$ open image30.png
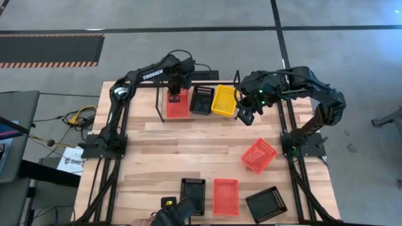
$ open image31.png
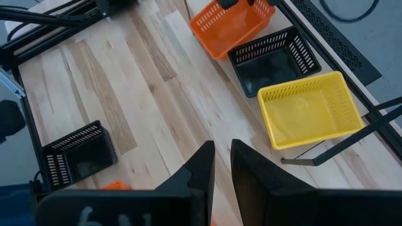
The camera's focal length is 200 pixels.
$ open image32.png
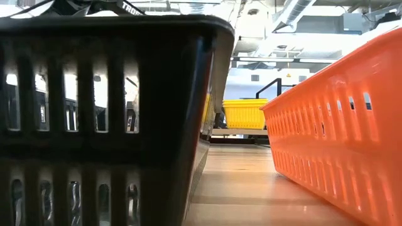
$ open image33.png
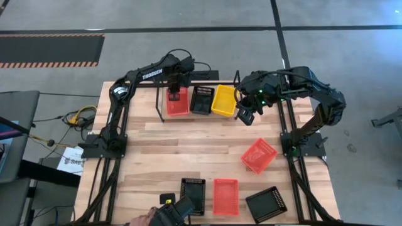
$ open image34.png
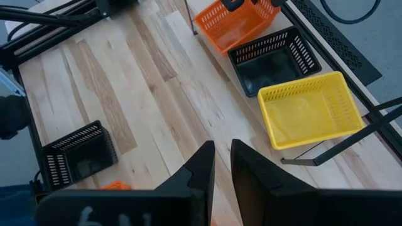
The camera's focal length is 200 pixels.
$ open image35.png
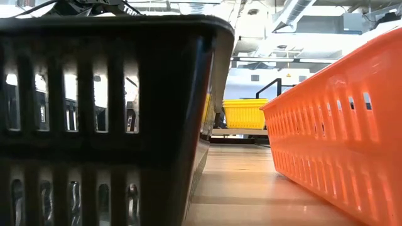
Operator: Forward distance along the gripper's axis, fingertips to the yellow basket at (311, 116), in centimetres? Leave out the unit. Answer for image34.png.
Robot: 28.2
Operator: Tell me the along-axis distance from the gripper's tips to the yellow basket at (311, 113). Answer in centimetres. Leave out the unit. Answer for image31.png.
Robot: 28.6
